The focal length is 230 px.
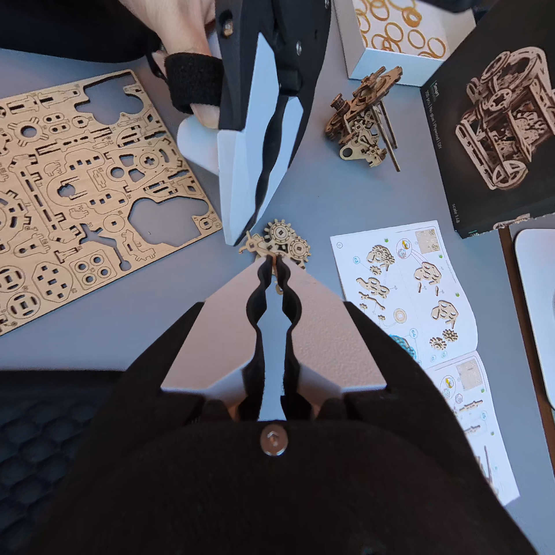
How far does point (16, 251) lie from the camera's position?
0.170 m

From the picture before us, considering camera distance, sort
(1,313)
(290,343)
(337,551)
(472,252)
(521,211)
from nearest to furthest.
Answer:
(337,551), (290,343), (1,313), (521,211), (472,252)

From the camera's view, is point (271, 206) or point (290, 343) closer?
point (290, 343)

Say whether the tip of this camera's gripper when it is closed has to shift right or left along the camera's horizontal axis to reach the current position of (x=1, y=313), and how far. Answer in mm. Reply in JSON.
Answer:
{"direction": "left", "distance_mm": 191}

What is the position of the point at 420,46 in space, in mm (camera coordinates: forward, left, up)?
(305, -187, 303)

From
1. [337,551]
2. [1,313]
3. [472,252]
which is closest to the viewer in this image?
[337,551]

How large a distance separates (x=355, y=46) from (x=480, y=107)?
0.144 m

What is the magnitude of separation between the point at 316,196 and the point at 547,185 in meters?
0.191

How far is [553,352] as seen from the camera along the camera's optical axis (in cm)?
28.0

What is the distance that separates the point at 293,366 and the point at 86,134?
0.250 metres

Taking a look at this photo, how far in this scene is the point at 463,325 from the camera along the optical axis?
9.87 inches

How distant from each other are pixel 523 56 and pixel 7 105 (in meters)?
0.424

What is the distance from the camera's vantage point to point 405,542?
38mm

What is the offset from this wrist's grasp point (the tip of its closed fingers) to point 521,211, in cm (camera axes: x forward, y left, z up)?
(6.1, -22.6, 4.7)

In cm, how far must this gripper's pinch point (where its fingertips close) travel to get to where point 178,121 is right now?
17.0

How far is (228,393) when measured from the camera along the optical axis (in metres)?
0.067

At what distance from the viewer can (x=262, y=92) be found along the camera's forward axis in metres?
0.116

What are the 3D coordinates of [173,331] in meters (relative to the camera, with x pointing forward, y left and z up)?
(0.082, 0.037, -0.019)

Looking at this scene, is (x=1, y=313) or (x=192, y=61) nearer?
(x=192, y=61)

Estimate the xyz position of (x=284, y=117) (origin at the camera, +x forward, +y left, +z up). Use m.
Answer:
(0.141, -0.004, 0.097)

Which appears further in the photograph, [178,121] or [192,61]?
[178,121]

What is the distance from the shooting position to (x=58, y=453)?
0.147 meters

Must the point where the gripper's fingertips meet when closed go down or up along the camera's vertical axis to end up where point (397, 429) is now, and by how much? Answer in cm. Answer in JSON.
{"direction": "down", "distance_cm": 4.9}

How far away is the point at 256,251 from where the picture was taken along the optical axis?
0.665 feet

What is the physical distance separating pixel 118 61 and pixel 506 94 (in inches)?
13.87

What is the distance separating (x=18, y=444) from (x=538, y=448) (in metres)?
0.472

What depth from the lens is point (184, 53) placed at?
11.3cm
